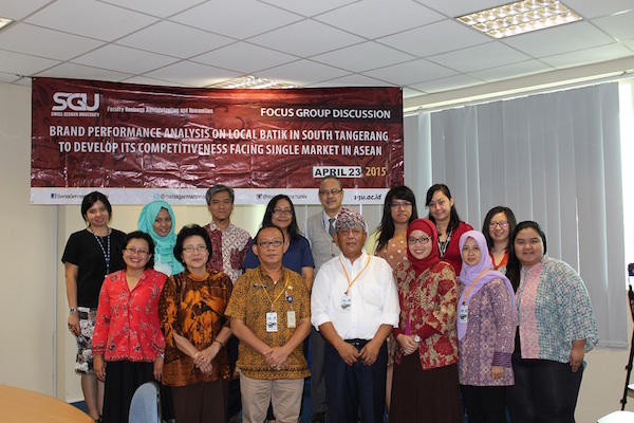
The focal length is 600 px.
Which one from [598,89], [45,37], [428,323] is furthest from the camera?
[598,89]

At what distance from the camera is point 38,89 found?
204 inches

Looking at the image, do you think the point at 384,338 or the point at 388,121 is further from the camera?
the point at 388,121

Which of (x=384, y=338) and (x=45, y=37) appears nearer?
(x=384, y=338)

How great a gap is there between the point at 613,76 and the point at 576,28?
42.1 inches

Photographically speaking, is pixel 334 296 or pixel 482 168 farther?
pixel 482 168

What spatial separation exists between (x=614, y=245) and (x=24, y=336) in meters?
5.18

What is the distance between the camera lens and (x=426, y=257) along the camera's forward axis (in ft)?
11.2

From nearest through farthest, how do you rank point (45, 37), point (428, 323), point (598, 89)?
point (428, 323)
point (45, 37)
point (598, 89)

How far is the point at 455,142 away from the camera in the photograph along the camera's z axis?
19.4 ft

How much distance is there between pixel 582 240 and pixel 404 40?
2278mm

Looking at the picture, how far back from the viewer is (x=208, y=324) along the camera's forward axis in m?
3.47

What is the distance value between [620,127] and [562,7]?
153cm

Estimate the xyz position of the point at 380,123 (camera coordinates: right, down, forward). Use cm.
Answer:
(60, -83, 566)

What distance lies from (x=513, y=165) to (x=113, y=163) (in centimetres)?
359

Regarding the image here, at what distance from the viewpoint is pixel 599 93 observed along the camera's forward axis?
16.4 feet

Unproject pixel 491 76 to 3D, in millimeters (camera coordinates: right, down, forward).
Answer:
(1587, -1223, 5461)

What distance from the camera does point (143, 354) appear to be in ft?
11.8

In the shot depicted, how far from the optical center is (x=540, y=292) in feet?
11.6

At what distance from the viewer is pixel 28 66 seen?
4.89 m

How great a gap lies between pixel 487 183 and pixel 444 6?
7.55ft

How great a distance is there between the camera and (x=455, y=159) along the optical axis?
5.91 m

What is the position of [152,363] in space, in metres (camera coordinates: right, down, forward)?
(-1.00, 0.92, 3.67)
